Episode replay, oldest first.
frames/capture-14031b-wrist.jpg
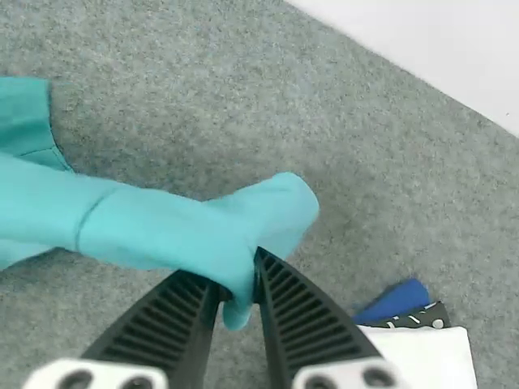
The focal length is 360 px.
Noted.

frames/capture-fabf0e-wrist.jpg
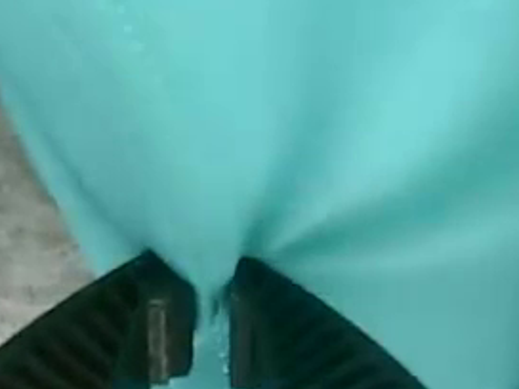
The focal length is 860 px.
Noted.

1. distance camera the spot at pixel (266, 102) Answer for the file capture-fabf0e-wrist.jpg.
approx. 9.4 cm
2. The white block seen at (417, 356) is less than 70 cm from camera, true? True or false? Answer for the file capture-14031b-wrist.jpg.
true
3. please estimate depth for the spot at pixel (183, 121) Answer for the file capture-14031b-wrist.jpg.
approx. 34.4 cm
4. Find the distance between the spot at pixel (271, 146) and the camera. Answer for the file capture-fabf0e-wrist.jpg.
approx. 9.8 cm
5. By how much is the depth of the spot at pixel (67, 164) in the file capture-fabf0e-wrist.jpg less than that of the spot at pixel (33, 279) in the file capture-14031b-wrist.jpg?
17.9 cm
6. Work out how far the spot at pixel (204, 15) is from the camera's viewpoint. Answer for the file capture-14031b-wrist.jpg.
approx. 36.9 cm
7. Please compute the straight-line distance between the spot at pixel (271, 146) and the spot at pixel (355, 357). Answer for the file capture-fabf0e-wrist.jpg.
approx. 2.7 cm
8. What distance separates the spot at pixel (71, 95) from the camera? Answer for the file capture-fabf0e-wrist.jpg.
approx. 9.6 cm
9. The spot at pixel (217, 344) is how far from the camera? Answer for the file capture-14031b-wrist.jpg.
approx. 31.7 cm
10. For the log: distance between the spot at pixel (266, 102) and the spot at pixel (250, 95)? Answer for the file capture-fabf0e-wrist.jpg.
approx. 0.2 cm
